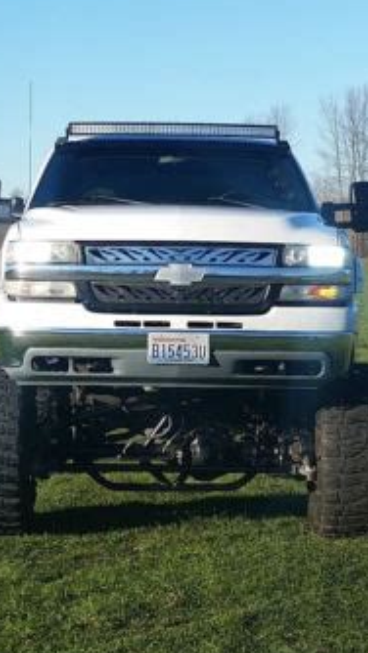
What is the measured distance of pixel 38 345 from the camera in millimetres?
6683

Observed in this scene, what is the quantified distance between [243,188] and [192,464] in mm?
1753

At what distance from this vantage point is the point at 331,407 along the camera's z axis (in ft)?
23.4

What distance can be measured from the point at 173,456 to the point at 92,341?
1.00m

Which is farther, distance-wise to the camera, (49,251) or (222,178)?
(222,178)

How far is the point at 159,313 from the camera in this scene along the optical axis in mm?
6648

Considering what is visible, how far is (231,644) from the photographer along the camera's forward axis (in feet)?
17.7

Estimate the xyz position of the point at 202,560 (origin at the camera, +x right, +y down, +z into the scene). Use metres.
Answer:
(0.10, 1.22, 6.90)

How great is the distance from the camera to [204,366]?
665cm

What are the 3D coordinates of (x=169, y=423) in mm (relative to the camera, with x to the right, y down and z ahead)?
(-81, 533, 7288)

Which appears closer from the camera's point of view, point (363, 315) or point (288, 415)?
point (288, 415)

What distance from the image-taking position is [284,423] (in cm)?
737

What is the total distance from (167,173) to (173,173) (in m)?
0.04

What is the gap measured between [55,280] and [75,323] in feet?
0.79

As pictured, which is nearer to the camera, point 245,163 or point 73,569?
point 73,569

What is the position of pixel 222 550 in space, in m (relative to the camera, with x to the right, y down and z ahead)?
(0.21, 1.21, 7.13)

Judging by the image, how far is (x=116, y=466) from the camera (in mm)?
7293

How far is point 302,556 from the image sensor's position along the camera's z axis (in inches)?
274

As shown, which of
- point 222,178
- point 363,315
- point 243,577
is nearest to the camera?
point 243,577

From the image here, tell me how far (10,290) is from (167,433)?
48.5 inches

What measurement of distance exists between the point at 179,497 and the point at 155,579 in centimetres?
245

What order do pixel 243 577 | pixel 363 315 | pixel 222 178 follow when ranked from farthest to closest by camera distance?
pixel 363 315 > pixel 222 178 > pixel 243 577

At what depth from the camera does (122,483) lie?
8.70 meters
